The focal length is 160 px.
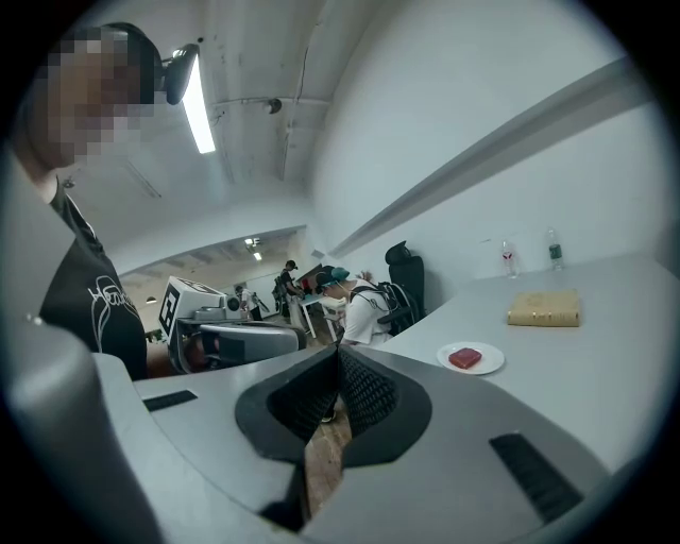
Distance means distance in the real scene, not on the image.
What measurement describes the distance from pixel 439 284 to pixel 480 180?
0.780m

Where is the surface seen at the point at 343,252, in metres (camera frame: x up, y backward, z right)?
(0.278, -2.503, 0.035)

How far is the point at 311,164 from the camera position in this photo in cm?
238.7

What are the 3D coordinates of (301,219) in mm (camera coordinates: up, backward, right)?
(912, -2774, -723)

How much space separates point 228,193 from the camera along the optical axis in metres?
2.329

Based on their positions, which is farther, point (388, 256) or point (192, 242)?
point (192, 242)

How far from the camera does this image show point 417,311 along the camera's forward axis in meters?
1.040

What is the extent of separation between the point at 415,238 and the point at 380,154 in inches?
29.71

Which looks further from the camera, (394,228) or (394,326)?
(394,228)

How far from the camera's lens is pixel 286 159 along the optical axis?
2.256 metres

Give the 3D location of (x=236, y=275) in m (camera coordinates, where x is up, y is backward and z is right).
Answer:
(-0.167, -4.260, -3.100)

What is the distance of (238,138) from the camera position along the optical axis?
162.9cm

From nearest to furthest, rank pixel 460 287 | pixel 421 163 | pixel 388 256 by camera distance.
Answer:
pixel 421 163
pixel 460 287
pixel 388 256

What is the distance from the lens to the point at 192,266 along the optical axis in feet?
12.579

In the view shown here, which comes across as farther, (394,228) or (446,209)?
(394,228)

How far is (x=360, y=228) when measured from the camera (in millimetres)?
1725

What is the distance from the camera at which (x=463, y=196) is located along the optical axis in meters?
0.812

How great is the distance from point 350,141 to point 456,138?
1145 millimetres

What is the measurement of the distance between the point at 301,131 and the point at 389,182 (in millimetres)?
1643

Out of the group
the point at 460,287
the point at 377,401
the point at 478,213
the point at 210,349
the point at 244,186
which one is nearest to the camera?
the point at 377,401

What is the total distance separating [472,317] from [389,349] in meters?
0.335

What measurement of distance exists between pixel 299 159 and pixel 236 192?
123.9 cm

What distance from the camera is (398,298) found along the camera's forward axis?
1.082 meters
